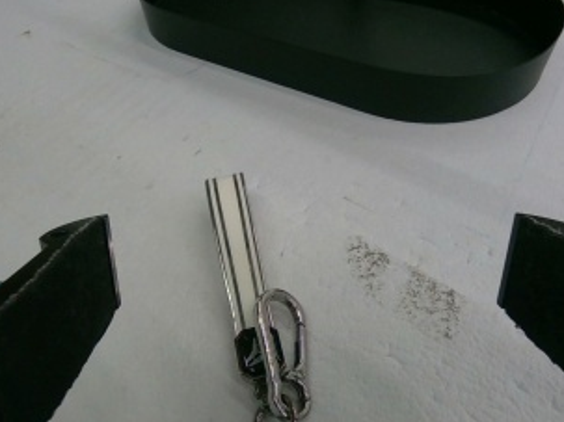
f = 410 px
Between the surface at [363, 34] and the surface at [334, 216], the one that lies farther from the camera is the surface at [363, 34].
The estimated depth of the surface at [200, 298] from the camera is 162 millimeters.
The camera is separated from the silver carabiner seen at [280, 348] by 146 millimeters.
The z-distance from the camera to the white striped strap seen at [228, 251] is 170 millimeters.
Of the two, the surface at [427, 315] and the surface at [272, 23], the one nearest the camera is the surface at [427, 315].
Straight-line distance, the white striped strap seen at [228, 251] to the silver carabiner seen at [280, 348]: 46 millimeters.
